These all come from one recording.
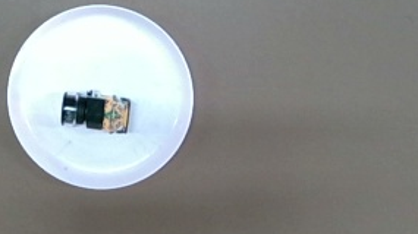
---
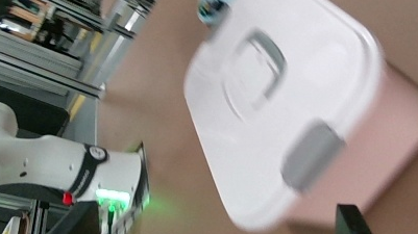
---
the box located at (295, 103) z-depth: 0.40 meters
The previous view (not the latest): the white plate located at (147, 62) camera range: 0.58 meters
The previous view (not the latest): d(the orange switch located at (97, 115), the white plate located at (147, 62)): 0.07 meters
